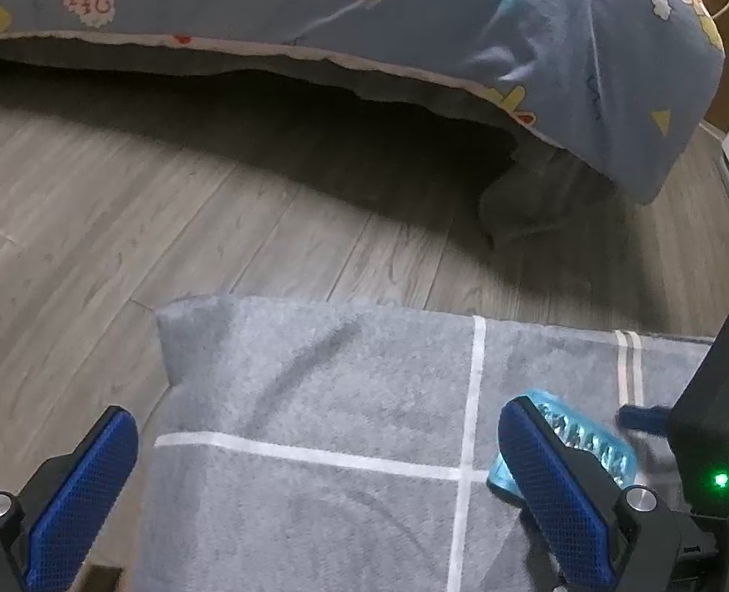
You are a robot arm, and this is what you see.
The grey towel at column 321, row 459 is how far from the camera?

It's about 24 cm away.

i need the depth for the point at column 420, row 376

27 cm or so.

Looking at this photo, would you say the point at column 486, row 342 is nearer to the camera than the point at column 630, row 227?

Yes.

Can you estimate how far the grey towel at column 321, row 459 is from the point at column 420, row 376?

Best guess: 8 cm.

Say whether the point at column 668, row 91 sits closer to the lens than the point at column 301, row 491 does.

No.

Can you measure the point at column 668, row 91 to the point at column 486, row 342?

Just about 41 cm.

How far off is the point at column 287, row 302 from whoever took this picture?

The depth is 29 cm.

